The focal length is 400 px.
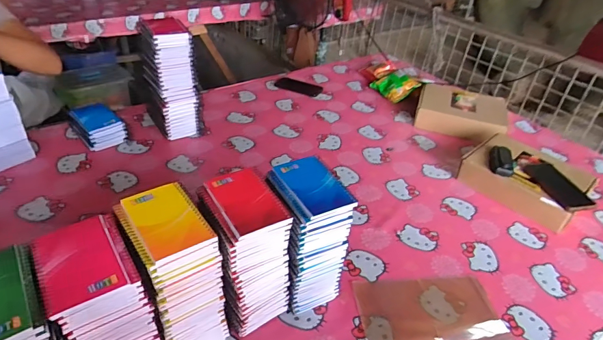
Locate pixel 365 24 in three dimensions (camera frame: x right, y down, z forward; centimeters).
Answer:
(32.0, -72.5, 197.5)

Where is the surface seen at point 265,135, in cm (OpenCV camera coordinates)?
(-10.5, -10.1, 117.4)

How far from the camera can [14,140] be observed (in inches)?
37.97

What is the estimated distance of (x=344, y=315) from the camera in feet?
2.337

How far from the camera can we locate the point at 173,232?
1.700 ft

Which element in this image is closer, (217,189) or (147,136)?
(217,189)

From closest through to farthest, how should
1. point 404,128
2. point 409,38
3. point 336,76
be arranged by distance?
point 404,128 → point 336,76 → point 409,38

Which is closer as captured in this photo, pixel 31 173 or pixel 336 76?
pixel 31 173

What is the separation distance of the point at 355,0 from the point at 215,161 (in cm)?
131.4

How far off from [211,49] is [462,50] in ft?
5.201

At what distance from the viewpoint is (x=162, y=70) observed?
101.1 centimetres

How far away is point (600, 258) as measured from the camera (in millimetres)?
889

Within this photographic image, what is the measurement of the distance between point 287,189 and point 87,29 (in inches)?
72.58

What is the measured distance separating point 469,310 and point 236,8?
7.060 ft

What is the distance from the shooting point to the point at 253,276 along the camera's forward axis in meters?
0.590

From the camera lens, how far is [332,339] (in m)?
0.671

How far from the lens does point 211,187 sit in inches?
23.32

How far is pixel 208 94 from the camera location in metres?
1.366

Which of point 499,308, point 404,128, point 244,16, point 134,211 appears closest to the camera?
point 134,211

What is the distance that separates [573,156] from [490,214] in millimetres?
532

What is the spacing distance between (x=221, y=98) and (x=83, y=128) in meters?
0.444

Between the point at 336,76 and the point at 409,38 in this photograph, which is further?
the point at 409,38

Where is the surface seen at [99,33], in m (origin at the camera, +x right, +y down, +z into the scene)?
(-1.009, -0.684, 2.018)
